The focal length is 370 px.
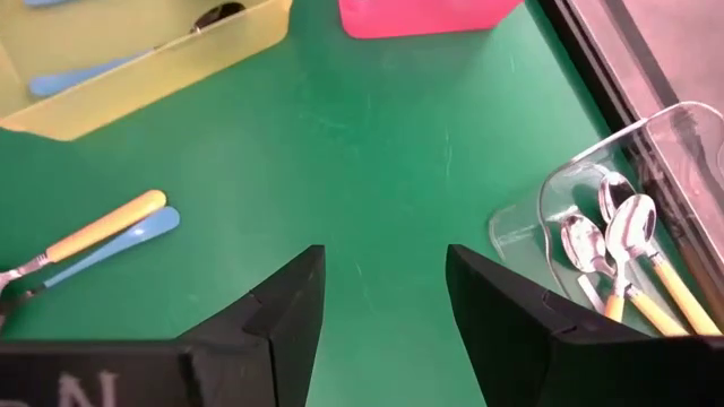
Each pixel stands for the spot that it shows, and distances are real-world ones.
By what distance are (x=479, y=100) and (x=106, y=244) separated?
0.363 meters

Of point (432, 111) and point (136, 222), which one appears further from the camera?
point (432, 111)

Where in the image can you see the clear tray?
[588, 193]

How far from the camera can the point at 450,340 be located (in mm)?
320

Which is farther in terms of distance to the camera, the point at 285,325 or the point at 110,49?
the point at 110,49

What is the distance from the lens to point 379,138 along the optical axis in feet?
1.151

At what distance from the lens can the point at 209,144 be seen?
335 mm

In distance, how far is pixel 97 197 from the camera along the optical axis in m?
0.317

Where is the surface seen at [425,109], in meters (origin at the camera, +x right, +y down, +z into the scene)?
(0.065, -0.090, 0.361)

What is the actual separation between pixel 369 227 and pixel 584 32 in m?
0.306

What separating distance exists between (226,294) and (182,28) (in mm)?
255

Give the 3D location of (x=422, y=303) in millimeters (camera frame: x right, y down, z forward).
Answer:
(56, 90, 324)

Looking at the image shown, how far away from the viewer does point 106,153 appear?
0.325 meters

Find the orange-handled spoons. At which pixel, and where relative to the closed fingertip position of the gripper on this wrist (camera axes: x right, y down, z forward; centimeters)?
(619, 288), offset (22.5, 6.1, 22.0)

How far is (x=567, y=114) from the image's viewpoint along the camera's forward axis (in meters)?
0.374

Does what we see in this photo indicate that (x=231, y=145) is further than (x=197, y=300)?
Yes

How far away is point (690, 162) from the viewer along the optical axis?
371 millimetres

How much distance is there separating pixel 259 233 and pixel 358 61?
19.2 cm

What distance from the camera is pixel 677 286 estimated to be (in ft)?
1.102
